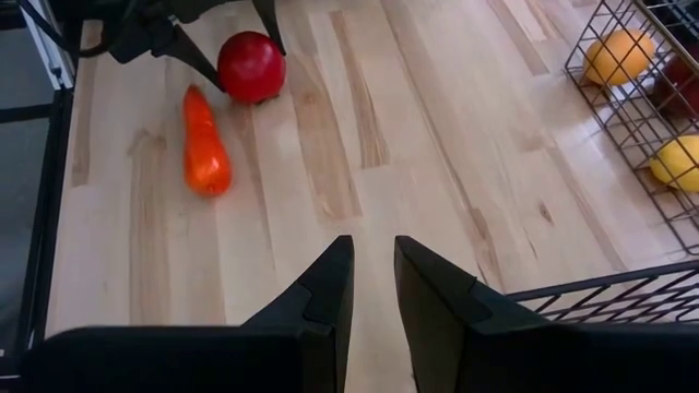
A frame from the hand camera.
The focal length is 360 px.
lens-to-carrot located at x=202, y=143 distance - 321 mm
the point at x=125, y=218/the point at x=629, y=144 farther from lens - the point at x=629, y=144
lens-to-point at x=329, y=346 distance - 57 mm
the point at x=544, y=153 depth - 370 mm
the point at x=342, y=194 z-depth - 342 mm
